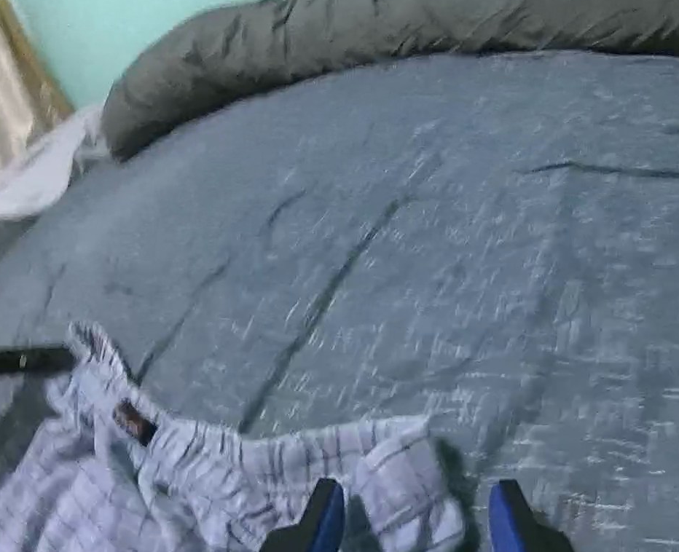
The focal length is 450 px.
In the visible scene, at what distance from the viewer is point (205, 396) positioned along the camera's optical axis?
0.775 ft

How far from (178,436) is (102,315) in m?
0.240

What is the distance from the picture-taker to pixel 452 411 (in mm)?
171

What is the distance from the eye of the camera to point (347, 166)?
409mm

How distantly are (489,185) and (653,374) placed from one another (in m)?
0.186

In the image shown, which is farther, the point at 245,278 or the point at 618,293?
the point at 245,278

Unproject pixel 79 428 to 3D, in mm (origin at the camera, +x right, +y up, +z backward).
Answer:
(-164, -81, -232)

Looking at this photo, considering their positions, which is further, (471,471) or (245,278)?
(245,278)

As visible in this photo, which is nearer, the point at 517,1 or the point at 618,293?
the point at 618,293

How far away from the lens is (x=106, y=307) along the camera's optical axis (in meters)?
0.389

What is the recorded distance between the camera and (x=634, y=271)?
0.626 ft

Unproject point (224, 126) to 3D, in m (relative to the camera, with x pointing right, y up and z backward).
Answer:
(-0.199, 0.259, -0.722)

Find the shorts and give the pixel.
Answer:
[76, 535]

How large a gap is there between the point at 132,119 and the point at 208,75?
0.208 m

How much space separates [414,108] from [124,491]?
0.453m

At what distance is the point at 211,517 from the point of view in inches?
6.28

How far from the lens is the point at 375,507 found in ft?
0.430

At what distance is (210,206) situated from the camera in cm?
46.2
